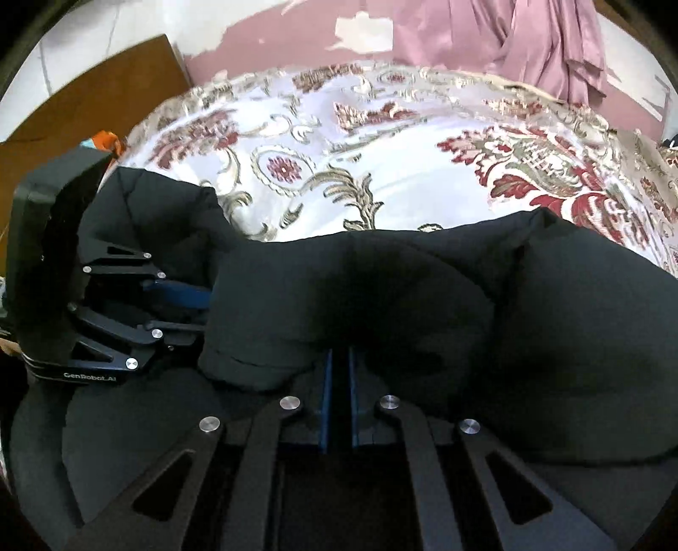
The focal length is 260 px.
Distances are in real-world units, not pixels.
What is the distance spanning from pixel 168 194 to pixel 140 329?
14.4 centimetres

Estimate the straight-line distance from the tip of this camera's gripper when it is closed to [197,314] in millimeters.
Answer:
112

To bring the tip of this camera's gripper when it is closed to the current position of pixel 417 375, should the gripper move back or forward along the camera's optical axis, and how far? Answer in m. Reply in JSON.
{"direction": "back", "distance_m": 0.032}

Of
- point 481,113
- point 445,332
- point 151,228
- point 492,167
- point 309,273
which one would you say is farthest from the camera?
point 481,113

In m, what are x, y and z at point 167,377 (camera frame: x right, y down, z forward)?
(-0.090, 0.047, 0.108)

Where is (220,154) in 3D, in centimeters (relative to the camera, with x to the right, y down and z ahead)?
(-14.9, -16.6, 27.1)

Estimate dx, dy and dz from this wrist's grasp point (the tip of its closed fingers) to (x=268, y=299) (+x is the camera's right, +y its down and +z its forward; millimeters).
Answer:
(-34, -31, -12)

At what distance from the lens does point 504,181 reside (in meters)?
0.14

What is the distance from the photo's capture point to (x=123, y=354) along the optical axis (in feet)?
0.32

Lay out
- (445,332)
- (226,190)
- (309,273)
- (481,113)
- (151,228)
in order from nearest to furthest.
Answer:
(445,332) → (309,273) → (151,228) → (226,190) → (481,113)

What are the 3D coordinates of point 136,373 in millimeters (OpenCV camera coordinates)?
(-103, 43, 97)

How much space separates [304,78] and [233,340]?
26.67 inches

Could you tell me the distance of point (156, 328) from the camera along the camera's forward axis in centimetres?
12.3

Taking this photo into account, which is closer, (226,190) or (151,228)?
(151,228)

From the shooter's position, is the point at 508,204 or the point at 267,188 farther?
the point at 267,188

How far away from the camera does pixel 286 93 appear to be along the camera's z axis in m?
0.47

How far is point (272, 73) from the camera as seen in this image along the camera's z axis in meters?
0.57

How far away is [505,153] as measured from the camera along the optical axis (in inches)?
5.71

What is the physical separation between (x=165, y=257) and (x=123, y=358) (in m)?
0.10

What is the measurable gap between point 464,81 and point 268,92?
18.47 inches

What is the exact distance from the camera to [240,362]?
4.62 inches

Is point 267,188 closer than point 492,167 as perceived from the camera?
No

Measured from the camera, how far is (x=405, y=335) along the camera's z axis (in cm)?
10.2

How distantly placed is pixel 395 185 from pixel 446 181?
40mm

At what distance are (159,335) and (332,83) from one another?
578mm

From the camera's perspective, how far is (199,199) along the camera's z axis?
20.4 cm

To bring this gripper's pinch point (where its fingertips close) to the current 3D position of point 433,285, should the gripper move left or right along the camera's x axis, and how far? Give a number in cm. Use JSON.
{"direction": "right", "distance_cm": 3.6}
